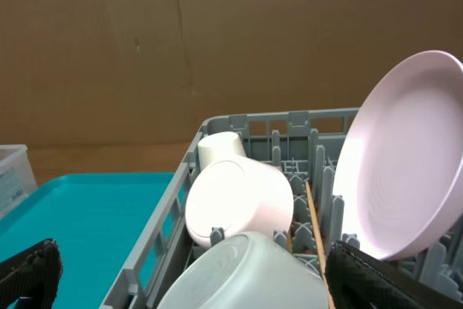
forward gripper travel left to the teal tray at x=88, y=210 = 0.299 m.
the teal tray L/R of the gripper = Left.
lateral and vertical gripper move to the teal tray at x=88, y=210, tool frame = 0.170 m left / 0.201 m down.
